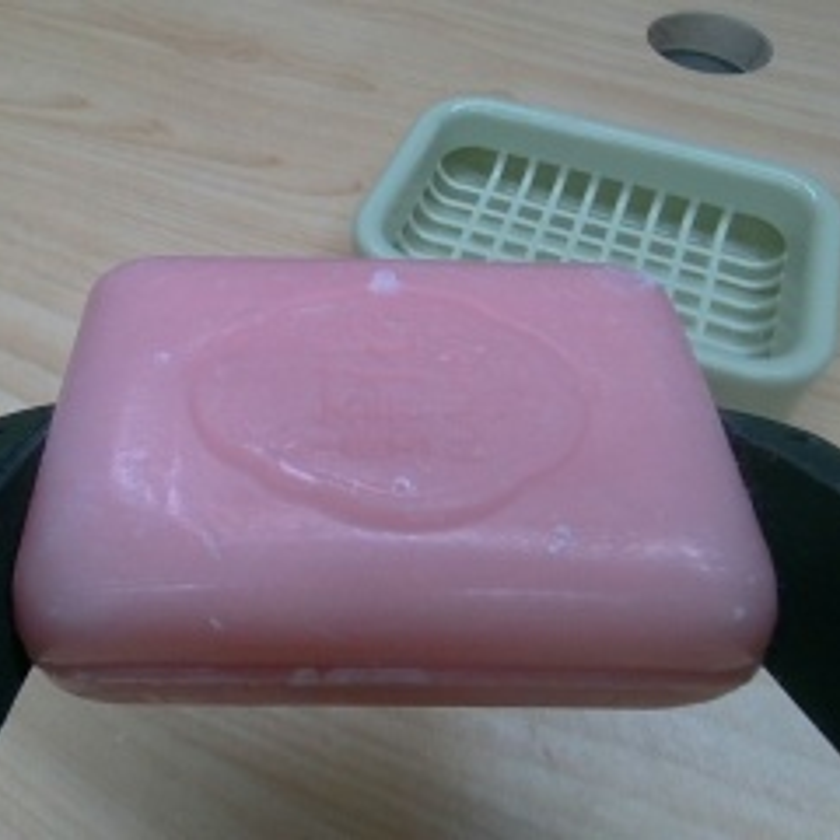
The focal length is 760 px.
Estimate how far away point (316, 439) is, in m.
0.077
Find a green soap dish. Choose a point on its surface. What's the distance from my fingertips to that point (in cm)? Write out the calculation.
Where the fingertips would meet: at (377, 464), depth ≈ 11.2 cm
Green soap dish: at (610, 229), depth ≈ 23.1 cm
Forward = object depth − fingertip depth = 23.1 − 11.2 = 11.9 cm
Right of the fingertips ≈ 8.1 cm
Down from the fingertips ≈ -6.4 cm
Distance = √(forward² + right² + down²) = √(11.9² + 8.1² + (-6.4)²) = 15.8 cm
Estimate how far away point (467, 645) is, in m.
0.069
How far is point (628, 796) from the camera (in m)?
0.153
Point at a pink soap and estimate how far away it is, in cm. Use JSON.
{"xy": [390, 481], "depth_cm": 7.4}
